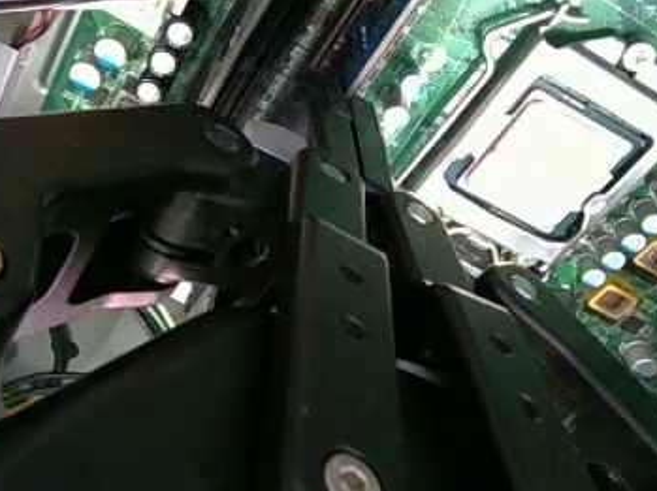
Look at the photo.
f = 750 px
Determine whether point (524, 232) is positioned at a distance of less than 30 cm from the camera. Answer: yes
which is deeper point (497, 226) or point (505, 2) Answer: point (497, 226)
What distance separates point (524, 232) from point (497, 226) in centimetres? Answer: around 0.7 cm
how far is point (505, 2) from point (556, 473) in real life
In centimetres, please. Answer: around 11.8 cm
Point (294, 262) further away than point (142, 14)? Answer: no
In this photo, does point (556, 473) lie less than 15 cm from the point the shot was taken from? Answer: yes
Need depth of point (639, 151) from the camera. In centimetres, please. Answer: around 18.8 cm
